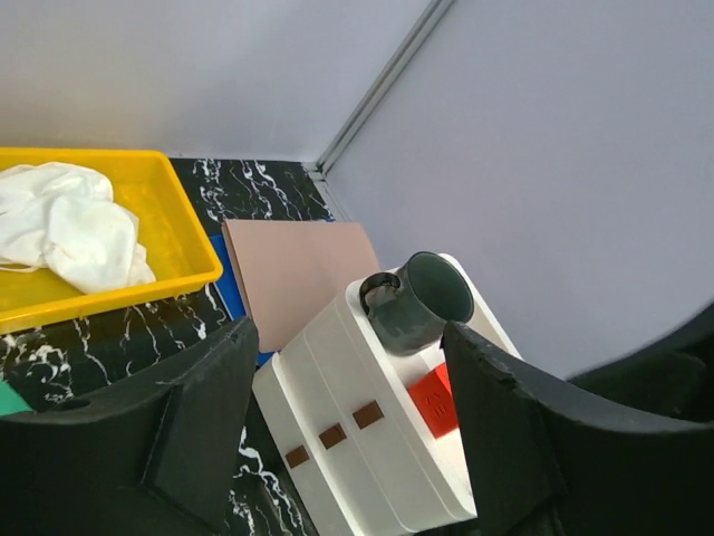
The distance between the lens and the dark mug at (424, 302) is 456 mm.
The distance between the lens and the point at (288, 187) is 934 mm.
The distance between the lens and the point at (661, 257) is 645 mm.
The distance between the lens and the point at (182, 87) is 683 mm.
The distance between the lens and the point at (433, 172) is 886 mm.
